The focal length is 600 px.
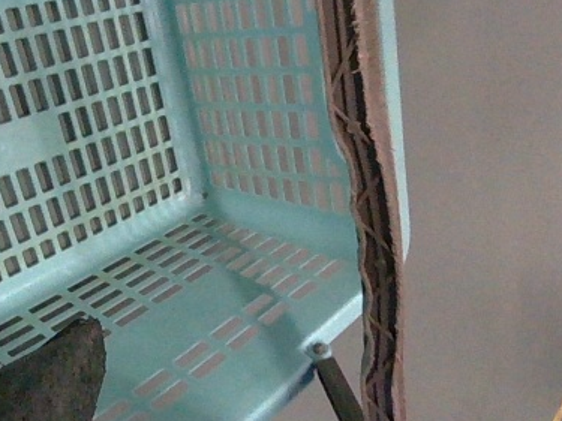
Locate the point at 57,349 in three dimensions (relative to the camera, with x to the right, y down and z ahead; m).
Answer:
(-0.033, 0.021, 0.088)

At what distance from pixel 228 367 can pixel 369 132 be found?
0.743ft

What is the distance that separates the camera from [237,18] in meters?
0.42

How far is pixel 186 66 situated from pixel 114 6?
70 millimetres

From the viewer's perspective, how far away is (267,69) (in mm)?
425

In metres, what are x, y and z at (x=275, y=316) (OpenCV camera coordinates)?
(-0.004, 0.070, 0.393)

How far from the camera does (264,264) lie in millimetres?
446

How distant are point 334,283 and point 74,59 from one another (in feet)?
0.80

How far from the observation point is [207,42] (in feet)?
1.47

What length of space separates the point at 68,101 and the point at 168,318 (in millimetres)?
170

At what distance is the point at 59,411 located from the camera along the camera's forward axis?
0.282 feet

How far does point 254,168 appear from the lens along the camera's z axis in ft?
1.57

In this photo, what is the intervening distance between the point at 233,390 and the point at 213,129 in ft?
0.74

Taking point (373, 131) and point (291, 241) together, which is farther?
point (291, 241)

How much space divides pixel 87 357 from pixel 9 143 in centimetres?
34.9

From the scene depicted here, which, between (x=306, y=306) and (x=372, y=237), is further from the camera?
(x=306, y=306)

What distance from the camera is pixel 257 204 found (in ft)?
1.61

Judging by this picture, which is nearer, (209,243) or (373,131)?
(373,131)

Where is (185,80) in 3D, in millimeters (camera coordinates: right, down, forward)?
(-77, -105, 481)

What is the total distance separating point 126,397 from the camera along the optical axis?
34.0cm

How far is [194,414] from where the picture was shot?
32.6cm
